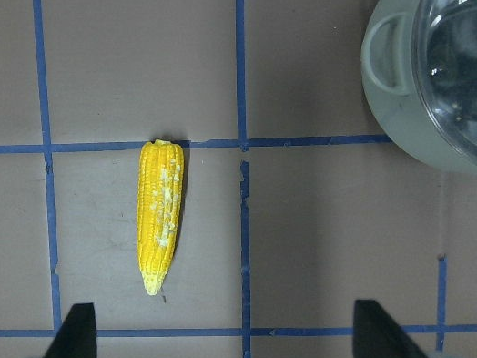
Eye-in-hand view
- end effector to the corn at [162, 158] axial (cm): 31
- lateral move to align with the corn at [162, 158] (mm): left: 43
